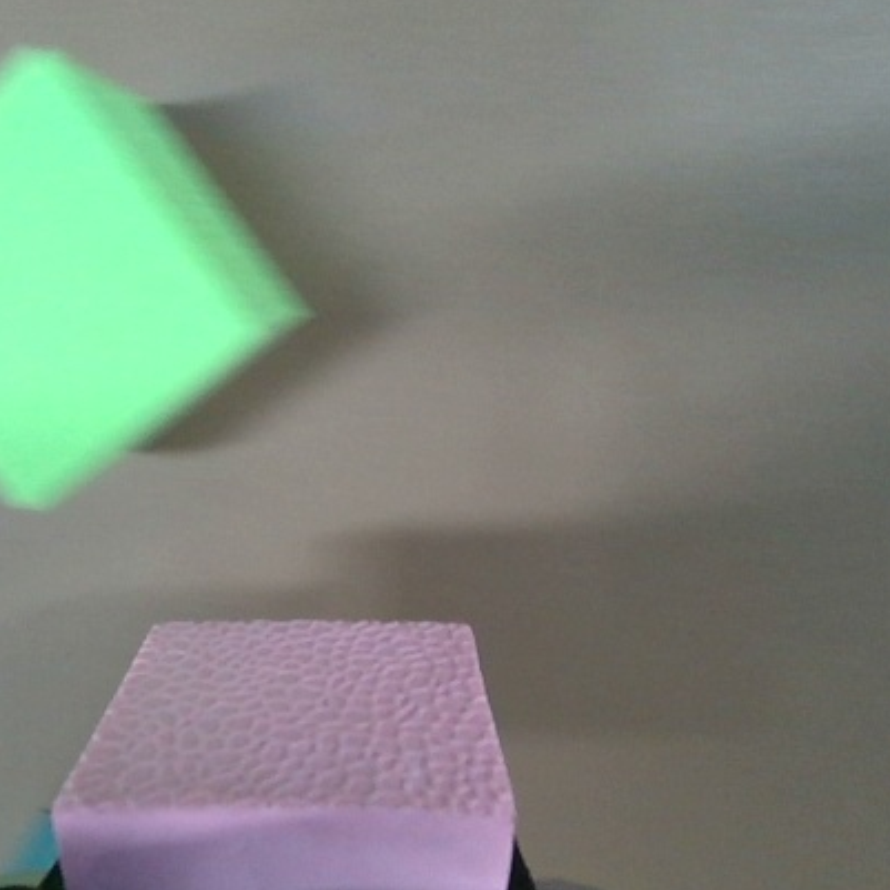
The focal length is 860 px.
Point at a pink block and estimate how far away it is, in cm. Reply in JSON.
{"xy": [285, 808], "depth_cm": 10.9}
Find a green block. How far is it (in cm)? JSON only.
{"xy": [47, 276], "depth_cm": 15.5}
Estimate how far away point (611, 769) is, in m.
0.247
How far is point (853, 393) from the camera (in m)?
0.210
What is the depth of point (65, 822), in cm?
10.9
